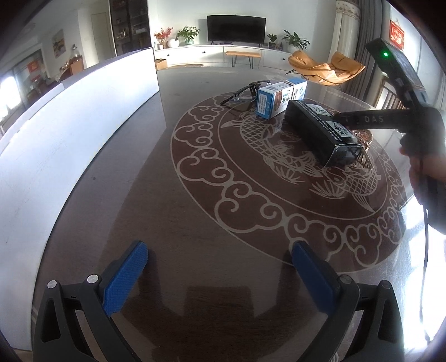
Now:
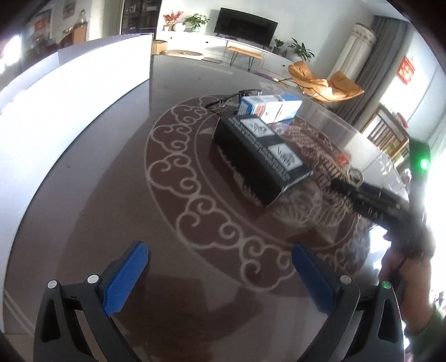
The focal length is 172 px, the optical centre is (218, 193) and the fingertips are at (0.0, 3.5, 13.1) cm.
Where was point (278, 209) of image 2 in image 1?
[314, 184]
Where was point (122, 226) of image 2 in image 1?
[158, 222]
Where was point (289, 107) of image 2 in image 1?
[300, 90]
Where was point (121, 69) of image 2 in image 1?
[131, 83]
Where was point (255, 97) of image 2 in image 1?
[268, 86]
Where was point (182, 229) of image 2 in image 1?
[221, 216]
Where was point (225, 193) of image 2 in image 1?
[258, 177]
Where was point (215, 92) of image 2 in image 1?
[226, 90]
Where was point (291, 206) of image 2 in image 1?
[325, 180]
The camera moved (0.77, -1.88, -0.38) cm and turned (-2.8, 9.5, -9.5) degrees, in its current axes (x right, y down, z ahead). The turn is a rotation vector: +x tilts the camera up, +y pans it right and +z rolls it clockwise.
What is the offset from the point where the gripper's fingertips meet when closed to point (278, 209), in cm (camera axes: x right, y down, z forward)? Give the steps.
In image 1: (314, 184)
Lens distortion: noticeable, but triangulation still works here
With the camera's turn undone = (314, 184) rotated by (2.8, -9.5, 9.5) degrees = (281, 189)
Shift in y = 189 - 209 = -20 px
Pixels from centre = 189 - 193 = -4 px
Depth = (focal length * move down - pixels from centre * move ahead) / shift = (172 * (-1.88) - (-4) * (-0.38)) / (-20) = (-323.36 - 1.52) / (-20) = -324.88 / (-20) = 16.2 cm
Right of the camera ~ 5.9 cm
Down from the camera ~ 1.6 cm
From the fingertips = (right, down, depth) - fingertips = (5.9, 1.6, 16.2) - (0.0, 3.5, 13.1) = (5.9, -1.9, 3.1) cm
Between the fingers? no
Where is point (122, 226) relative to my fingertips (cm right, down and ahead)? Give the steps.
In image 1: (158, 222)
Lens distortion: too large to triangulate
Estimated depth ~ 12.1 cm
Right of the camera ~ -7.8 cm
Down from the camera ~ 2.6 cm
From the fingertips = (right, down, depth) - fingertips = (-7.8, 2.6, 12.1) - (0.0, 3.5, 13.1) = (-7.8, -0.9, -1.0) cm
Between the fingers? no
